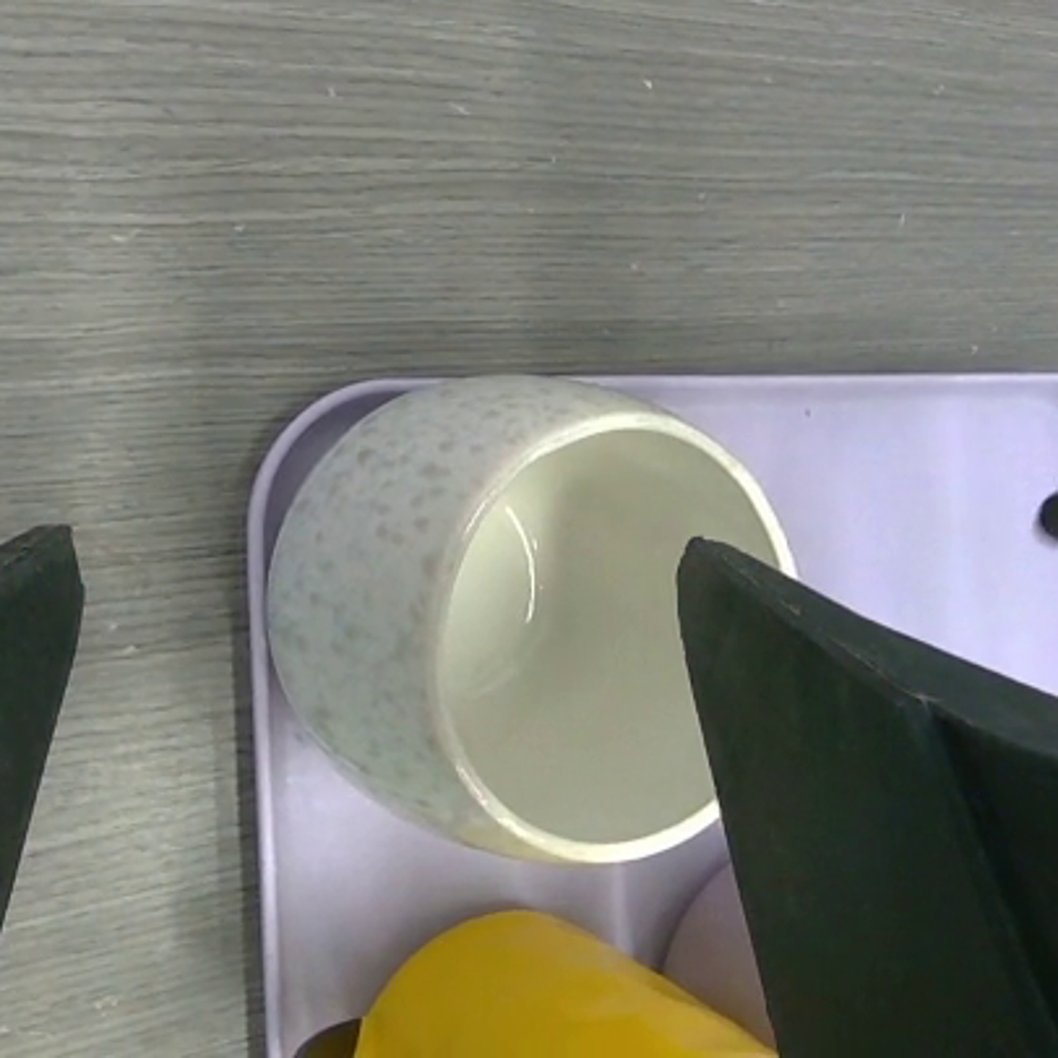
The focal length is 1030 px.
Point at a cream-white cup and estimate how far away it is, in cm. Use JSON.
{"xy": [475, 621], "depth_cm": 25.0}
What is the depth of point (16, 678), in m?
0.124
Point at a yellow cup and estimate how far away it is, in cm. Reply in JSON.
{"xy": [514, 981], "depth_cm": 22.1}
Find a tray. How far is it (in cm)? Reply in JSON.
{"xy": [908, 483], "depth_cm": 32.0}
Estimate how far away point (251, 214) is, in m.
0.244
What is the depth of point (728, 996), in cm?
25.3
